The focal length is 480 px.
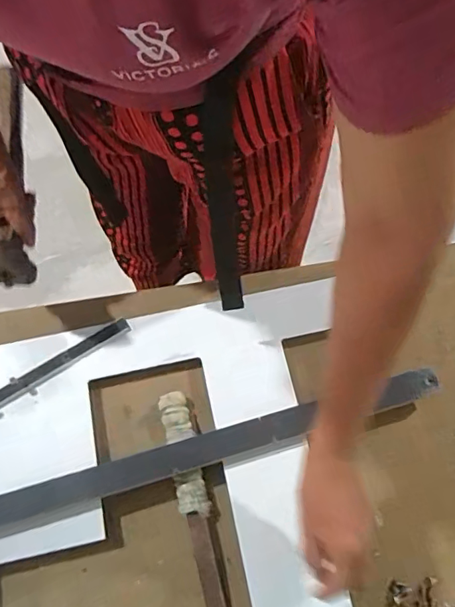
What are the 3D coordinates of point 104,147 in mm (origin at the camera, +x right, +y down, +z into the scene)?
(-120, -151, 493)

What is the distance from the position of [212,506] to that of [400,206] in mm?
379

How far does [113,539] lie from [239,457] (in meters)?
0.161

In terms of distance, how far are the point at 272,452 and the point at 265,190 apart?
0.900ft

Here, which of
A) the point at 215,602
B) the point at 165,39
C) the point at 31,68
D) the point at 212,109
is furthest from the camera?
the point at 215,602

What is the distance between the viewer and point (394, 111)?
8.05 inches

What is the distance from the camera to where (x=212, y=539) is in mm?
496

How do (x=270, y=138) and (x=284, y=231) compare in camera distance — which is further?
(x=284, y=231)

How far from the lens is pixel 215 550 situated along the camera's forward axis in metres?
0.493

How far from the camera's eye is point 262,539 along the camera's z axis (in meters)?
0.478

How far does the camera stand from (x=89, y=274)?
130.0cm

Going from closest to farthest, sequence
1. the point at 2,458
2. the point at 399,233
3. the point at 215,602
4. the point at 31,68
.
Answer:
the point at 399,233 < the point at 31,68 < the point at 215,602 < the point at 2,458

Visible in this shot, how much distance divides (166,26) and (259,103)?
169 millimetres

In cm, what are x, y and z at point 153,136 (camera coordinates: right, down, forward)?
(-5.8, -13.0, 39.5)

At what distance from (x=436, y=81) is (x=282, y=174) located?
0.281 metres

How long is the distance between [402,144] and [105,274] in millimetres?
1128

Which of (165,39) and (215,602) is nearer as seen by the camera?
(165,39)

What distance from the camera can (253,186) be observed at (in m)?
0.475

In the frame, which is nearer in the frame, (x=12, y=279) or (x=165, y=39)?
(x=165, y=39)

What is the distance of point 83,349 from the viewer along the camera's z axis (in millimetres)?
566

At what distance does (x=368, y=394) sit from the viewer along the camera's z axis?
36.5 cm

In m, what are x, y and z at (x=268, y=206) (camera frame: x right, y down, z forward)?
(0.043, -0.099, 0.507)

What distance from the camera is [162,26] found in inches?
8.04
